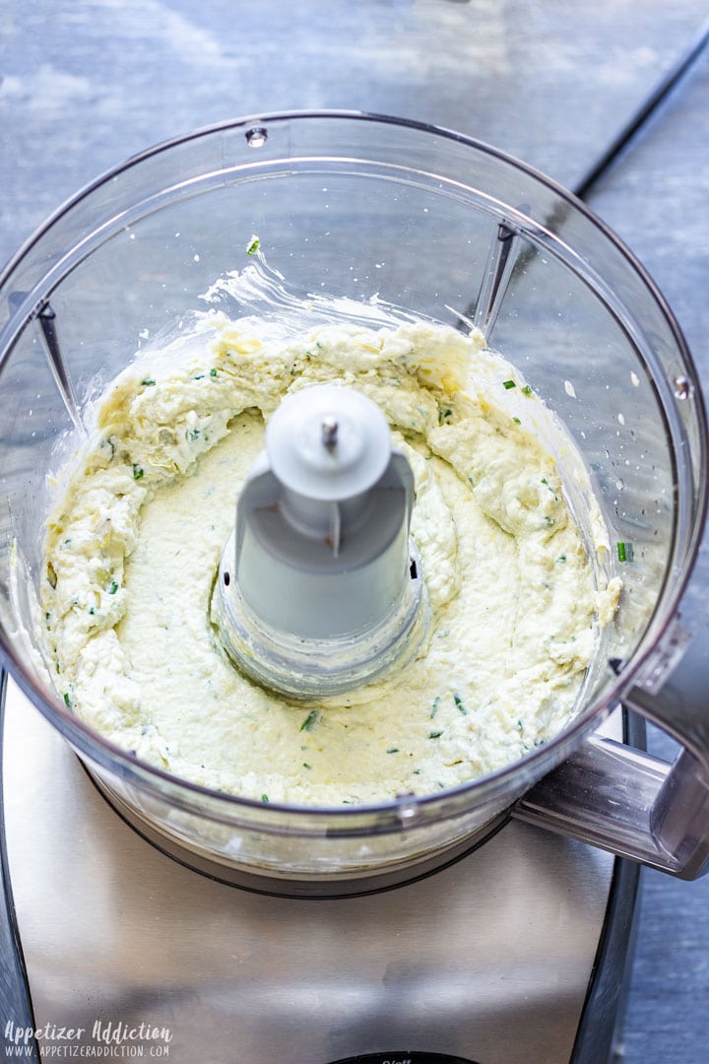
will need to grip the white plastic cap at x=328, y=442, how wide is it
34mm
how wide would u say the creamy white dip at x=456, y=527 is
185mm
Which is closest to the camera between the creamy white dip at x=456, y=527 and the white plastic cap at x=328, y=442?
the white plastic cap
